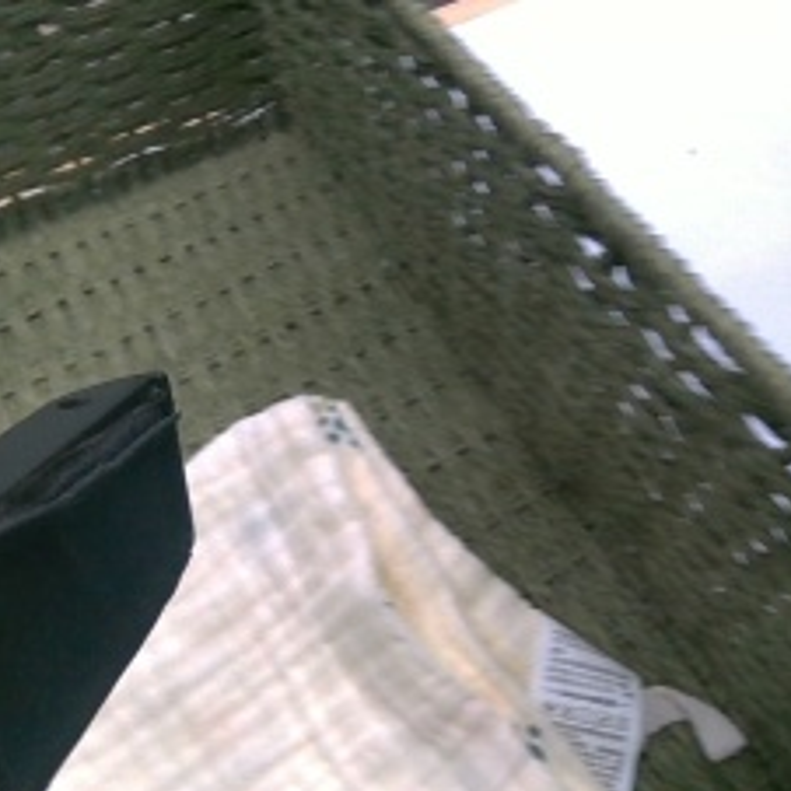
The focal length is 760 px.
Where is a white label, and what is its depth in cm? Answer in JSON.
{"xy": [586, 691], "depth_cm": 19.4}
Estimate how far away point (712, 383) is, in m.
0.140
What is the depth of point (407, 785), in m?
0.183
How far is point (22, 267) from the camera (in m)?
0.283
